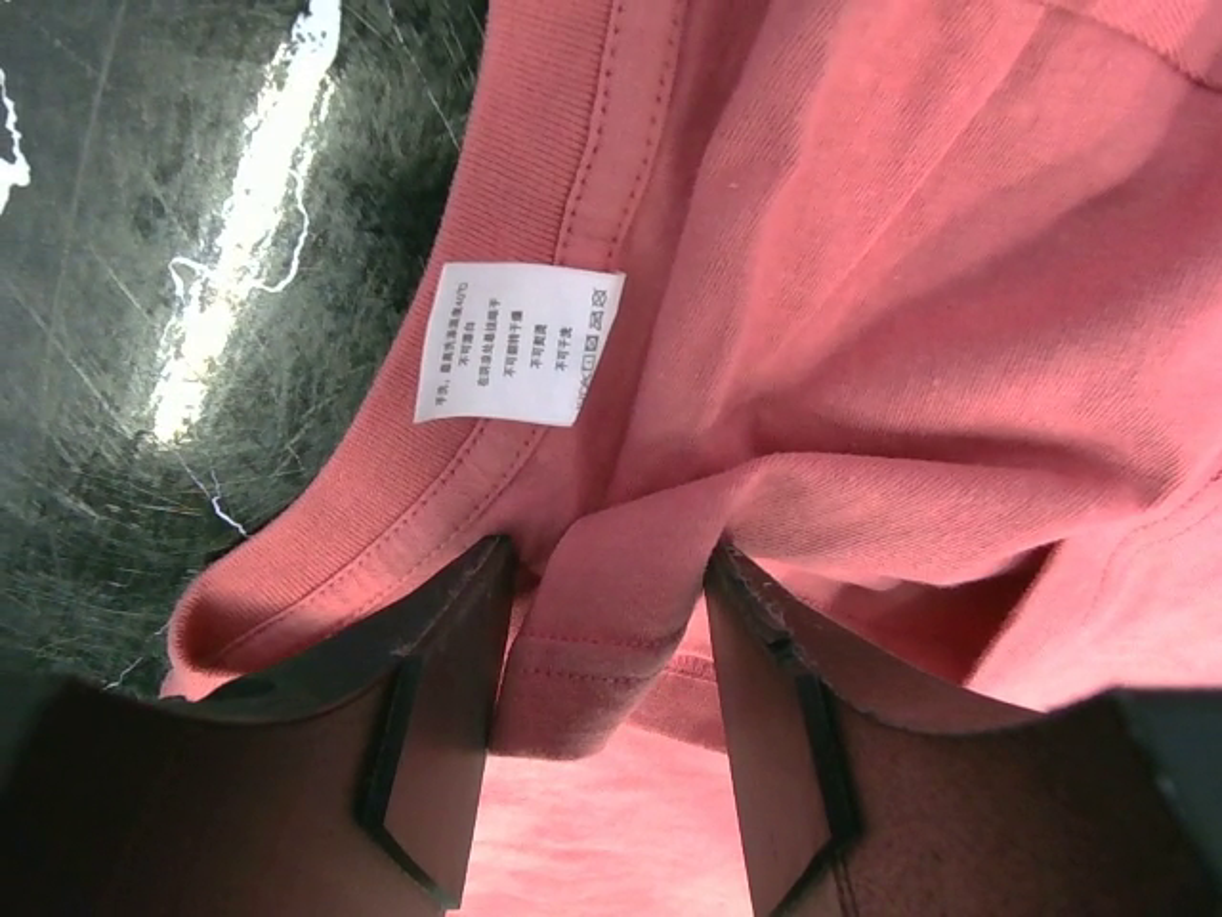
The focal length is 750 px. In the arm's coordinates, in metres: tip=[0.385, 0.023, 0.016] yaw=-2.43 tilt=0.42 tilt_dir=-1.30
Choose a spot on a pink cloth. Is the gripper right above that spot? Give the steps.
Pink cloth: at (913, 234)
Going straight down, the gripper lands at: (604, 561)
Error right in the image ≈ 0.051 m
Error up in the image ≈ 0.064 m
Image right, in the arm's axes = (cos(yaw), sin(yaw)) = (cos(-2.43), sin(-2.43)) = (-0.757, -0.653)
Image up, in the arm's axes = (-sin(yaw), cos(yaw)) = (0.653, -0.757)
Move = error right × image right + error up × image up = 0.051 × (-0.757, -0.653) + 0.064 × (0.653, -0.757) = (0.003, -0.082) m
Goal = tip + move = (0.385, 0.023) + (0.003, -0.082) = (0.388, -0.059) m
Length of the move = √(0.003² + (-0.082)²) = 0.082 m
Lined up (within 0.02 m)? 0.082 ≥ 0.02, so no
